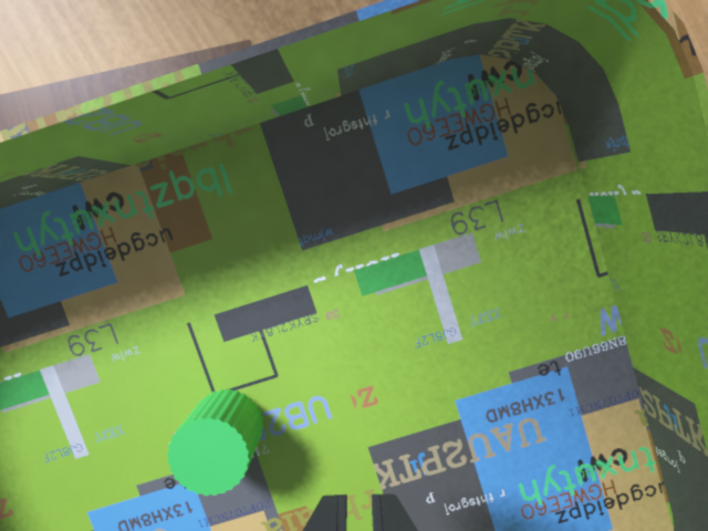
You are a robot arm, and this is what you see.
Q1. How much space is there between your fingertips and the bin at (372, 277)?
A1. My estimate: 7.8 centimetres.

Q2. How far in front of the tool tip does the cap sit along the gripper's pointing direction, ignoring sideways offset?
A2. It's 3.0 centimetres.

Q3. how far in front of the tool tip is the point at (623, 40), along the approach
A3. The point at (623, 40): 0.9 centimetres.

Q4. What forward distance along the gripper's axis separates the fingertips from the point at (273, 313)?
A4. About 5.8 centimetres along the axis.

Q5. Estimate how much forward motion is left before the fingertips draw level with the point at (354, 176).
A5. Close to 6.0 centimetres.

Q6. Are the gripper and the cap aligned to within 2.1 centimetres? Reply YES or NO.
A6. NO

